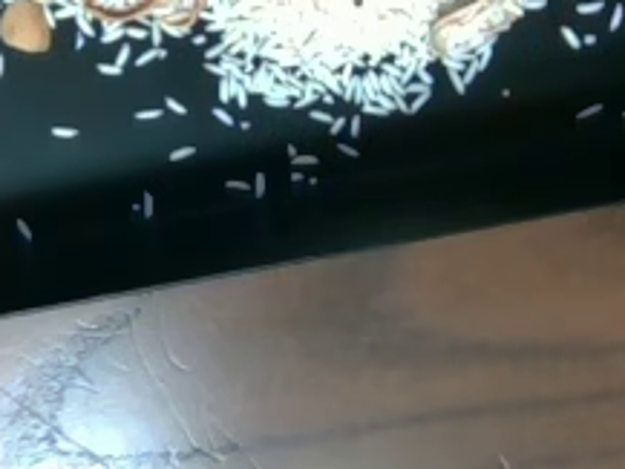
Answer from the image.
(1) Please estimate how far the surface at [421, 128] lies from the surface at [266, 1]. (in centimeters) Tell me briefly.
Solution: approx 5.2cm
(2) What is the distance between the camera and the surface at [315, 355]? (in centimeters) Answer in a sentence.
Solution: I'd estimate 26.7cm.
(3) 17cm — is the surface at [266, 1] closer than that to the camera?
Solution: No
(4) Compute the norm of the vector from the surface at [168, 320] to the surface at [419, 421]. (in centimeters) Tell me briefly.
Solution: Looks like 7.8cm.
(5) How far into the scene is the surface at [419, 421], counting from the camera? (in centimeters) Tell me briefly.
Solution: Estimated at 27.5cm.
